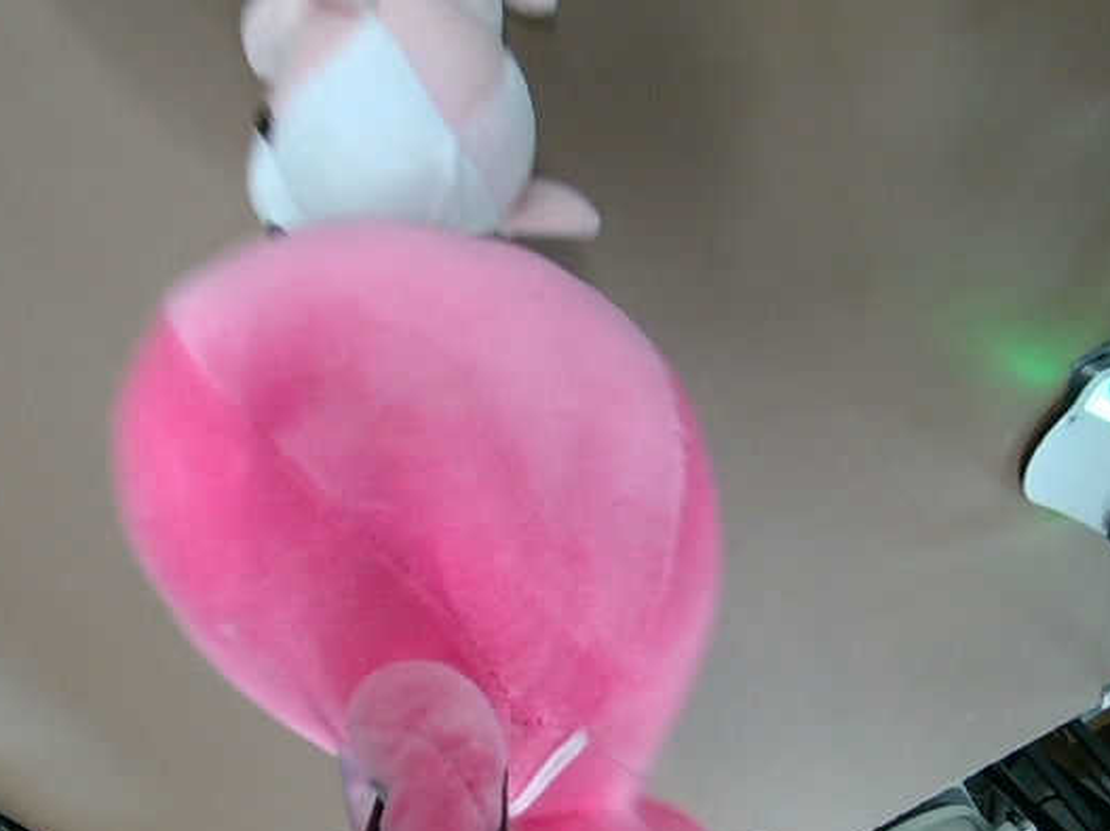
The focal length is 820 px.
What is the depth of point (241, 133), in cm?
40.7
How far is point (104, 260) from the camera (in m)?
0.421
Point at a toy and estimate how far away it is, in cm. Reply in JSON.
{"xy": [416, 496], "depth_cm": 16.6}
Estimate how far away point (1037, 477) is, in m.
0.777
